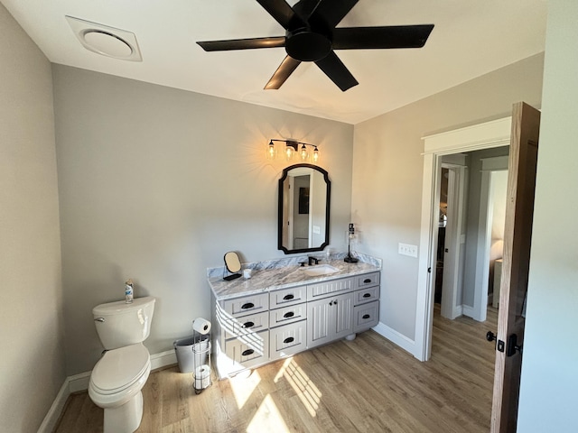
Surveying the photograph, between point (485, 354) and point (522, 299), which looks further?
point (485, 354)

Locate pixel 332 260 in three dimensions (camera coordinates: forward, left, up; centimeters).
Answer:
(307, -57, -57)

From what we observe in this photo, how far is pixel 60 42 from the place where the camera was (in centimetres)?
157

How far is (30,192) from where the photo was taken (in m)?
1.47

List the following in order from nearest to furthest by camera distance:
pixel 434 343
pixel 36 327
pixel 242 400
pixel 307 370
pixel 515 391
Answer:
pixel 515 391 < pixel 36 327 < pixel 242 400 < pixel 307 370 < pixel 434 343

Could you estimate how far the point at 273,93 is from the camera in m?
2.28

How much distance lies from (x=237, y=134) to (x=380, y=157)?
166 centimetres

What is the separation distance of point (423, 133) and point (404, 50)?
98cm

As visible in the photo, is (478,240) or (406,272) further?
(478,240)

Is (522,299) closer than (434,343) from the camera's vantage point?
Yes

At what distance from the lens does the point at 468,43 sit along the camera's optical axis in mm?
1525

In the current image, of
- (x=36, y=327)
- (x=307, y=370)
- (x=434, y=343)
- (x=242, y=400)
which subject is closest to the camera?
(x=36, y=327)

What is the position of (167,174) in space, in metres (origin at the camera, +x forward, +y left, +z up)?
(2.19, 1.12, 0.39)

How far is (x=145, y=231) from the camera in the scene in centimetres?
213

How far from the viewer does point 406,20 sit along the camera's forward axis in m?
1.35

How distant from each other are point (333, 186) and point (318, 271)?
43.3 inches

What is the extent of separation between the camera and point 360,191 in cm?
310

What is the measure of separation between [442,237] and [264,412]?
3.72 meters

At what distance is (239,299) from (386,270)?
173 centimetres

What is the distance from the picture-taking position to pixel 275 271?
2.60m

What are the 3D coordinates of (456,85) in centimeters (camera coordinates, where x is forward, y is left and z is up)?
(206, -145, 114)

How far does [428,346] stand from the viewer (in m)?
2.39

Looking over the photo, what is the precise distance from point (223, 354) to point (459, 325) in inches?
116
